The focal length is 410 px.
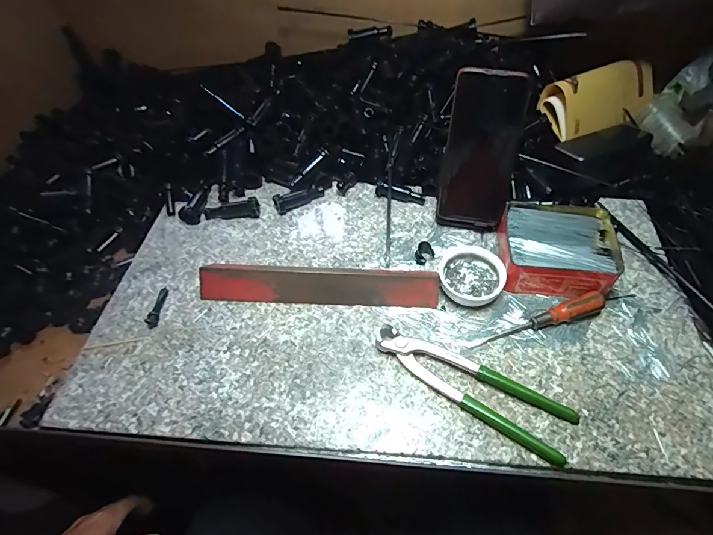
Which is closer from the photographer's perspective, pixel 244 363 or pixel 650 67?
pixel 244 363

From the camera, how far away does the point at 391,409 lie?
1.256 ft

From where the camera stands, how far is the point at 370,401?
38.9cm

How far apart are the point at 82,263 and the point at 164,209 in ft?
0.378

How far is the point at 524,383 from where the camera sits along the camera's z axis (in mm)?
387

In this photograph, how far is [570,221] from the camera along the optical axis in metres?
0.467

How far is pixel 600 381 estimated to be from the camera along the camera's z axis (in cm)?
38.3

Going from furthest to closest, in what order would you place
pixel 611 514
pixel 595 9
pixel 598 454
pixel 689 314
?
pixel 611 514 → pixel 595 9 → pixel 689 314 → pixel 598 454

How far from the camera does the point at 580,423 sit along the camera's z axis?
35.8cm

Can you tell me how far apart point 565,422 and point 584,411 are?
0.076 feet

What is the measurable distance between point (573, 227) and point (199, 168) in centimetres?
49.3

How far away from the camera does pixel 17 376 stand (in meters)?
0.466

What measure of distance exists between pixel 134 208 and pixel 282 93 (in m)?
0.251

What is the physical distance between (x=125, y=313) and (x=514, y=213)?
456mm

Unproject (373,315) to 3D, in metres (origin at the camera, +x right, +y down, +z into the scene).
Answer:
(0.020, 0.053, 0.447)

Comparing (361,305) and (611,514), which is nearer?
(361,305)

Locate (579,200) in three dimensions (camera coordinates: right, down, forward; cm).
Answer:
(29.3, -8.7, 51.4)

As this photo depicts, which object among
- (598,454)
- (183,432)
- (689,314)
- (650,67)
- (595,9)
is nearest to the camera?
(598,454)

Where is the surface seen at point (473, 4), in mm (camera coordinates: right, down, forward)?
(179, -400, 618)

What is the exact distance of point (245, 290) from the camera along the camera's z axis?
1.527 ft

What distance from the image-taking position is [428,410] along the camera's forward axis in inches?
14.87

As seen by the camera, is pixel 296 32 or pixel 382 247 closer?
pixel 382 247

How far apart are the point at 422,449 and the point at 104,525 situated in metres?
0.351
